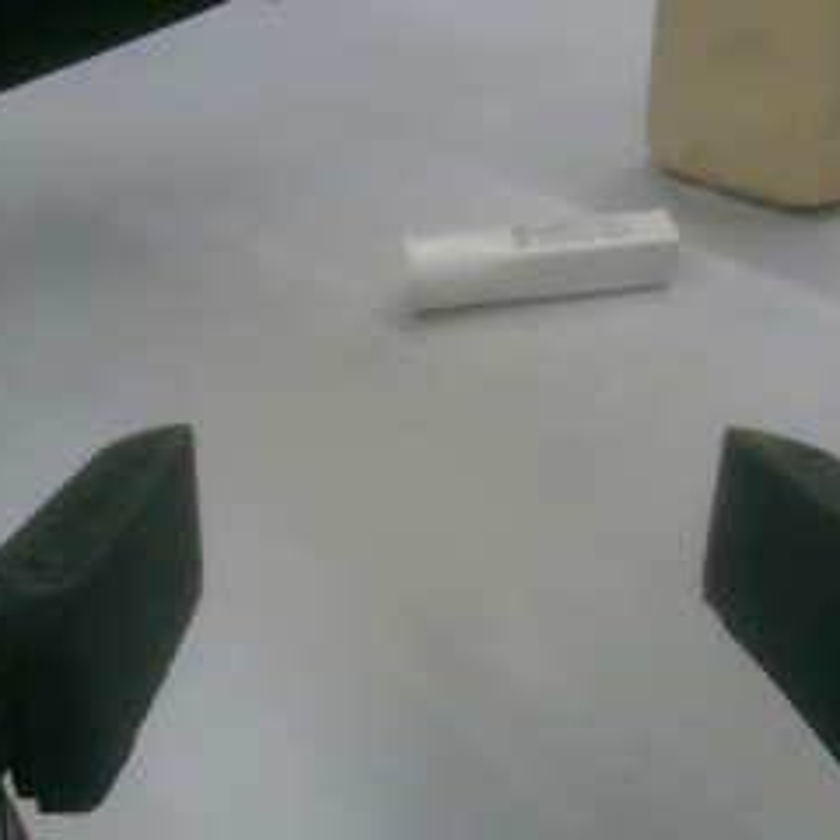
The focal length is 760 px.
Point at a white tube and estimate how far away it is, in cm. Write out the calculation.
Location: (544, 257)
Opposite edges: (410, 275), (678, 245)
Span in pixels = √((678 − 410)² + (275 − 245)²) = 270 px
Actual span ≈ 8.6 cm
Depth = focal length × actual span / span in pixels = 760 × 8.6 / 270 = 24.2 cm
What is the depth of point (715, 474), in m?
0.201
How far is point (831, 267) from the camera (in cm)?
25.2
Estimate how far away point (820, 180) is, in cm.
25.6
